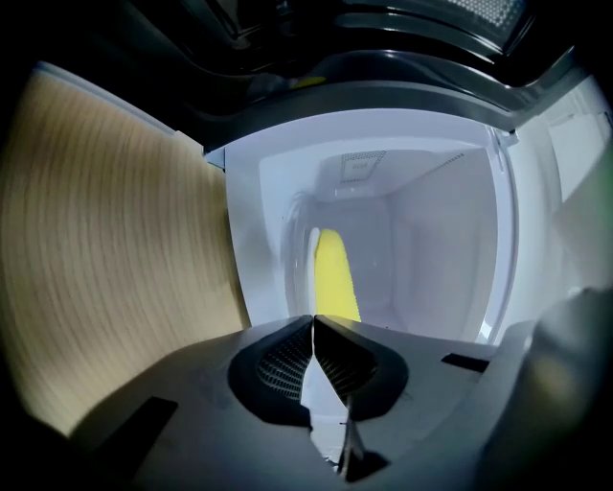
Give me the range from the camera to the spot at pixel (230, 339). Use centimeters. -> 6.4 cm
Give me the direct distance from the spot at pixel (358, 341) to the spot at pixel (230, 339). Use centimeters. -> 6.7 cm
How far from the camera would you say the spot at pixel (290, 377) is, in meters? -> 0.076 m
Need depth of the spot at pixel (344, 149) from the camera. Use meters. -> 0.075 m
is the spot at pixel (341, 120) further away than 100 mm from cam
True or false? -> False
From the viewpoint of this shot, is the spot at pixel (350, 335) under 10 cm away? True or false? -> True
